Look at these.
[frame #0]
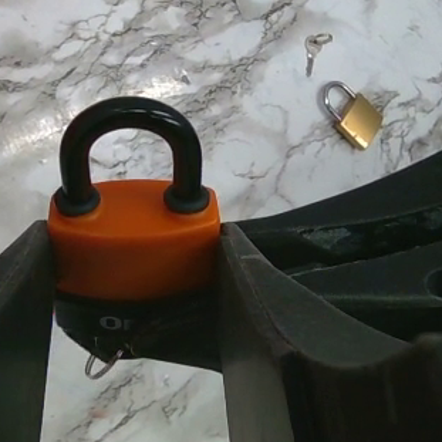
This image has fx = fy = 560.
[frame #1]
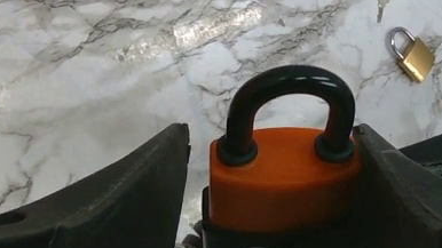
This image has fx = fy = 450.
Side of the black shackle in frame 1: right.
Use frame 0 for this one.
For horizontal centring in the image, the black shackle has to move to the right.
